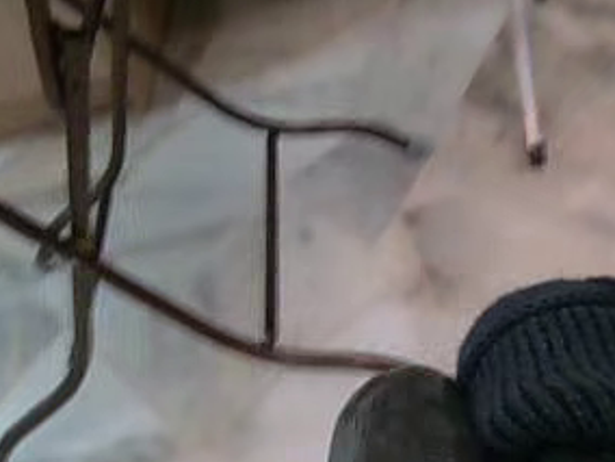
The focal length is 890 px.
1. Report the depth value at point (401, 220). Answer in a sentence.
The camera is separated from point (401, 220) by 1.246 m.
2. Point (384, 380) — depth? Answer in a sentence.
In this image, the depth of point (384, 380) is roughly 0.088 m.
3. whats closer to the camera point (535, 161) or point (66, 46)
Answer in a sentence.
From the camera's viewpoint, the closer of point (535, 161) and point (66, 46) is point (66, 46).
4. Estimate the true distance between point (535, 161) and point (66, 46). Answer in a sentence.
Taking depth into account, point (535, 161) and point (66, 46) are 0.672 m apart.
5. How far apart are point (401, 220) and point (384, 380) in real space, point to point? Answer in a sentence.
The Euclidean distance from point (401, 220) to point (384, 380) measures 1.166 m.
